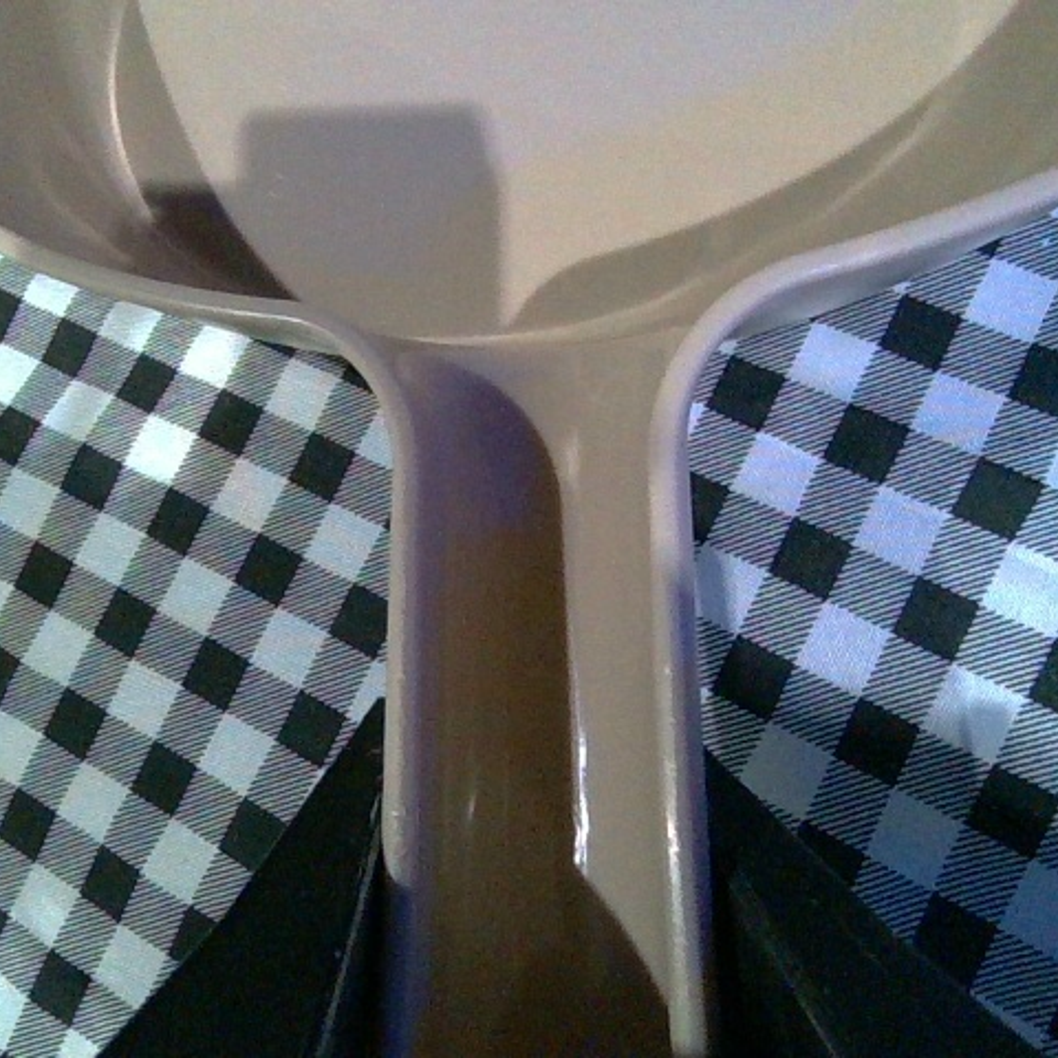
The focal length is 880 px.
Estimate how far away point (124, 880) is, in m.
0.15
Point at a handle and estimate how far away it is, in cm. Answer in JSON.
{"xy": [543, 759], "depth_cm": 8.7}
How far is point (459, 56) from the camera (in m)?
0.16
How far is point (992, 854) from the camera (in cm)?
12.3
